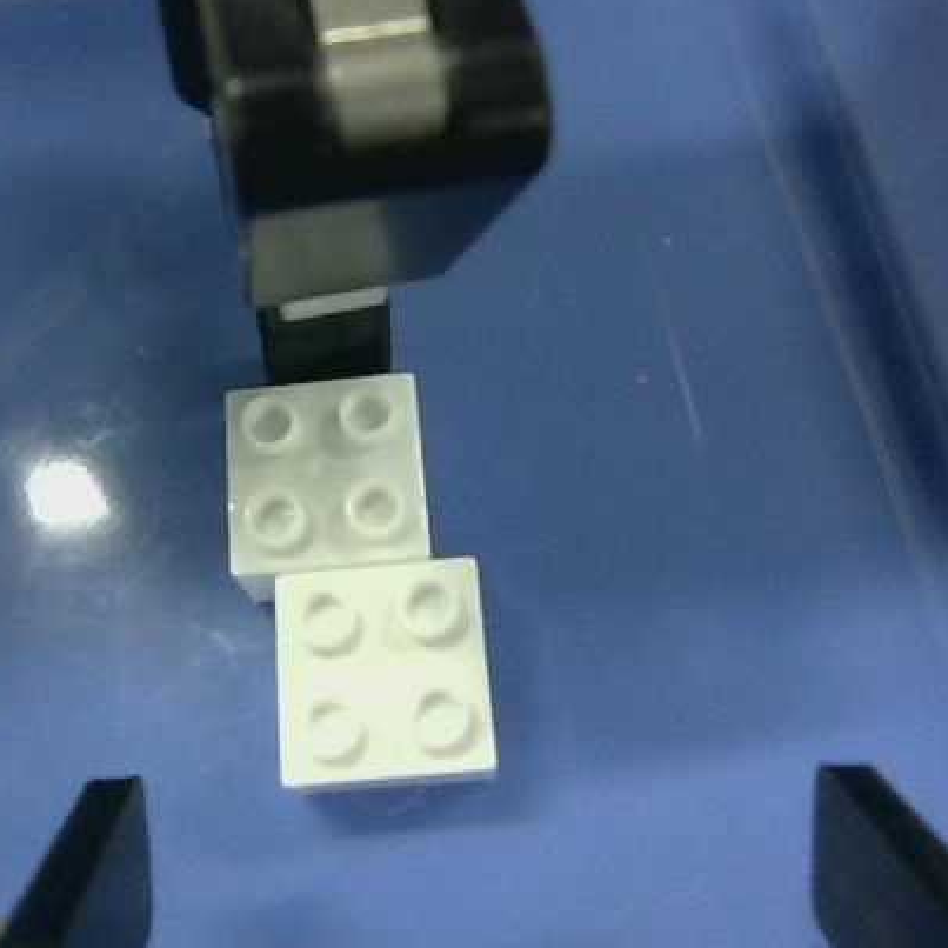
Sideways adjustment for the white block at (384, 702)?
That's 13 millimetres left.
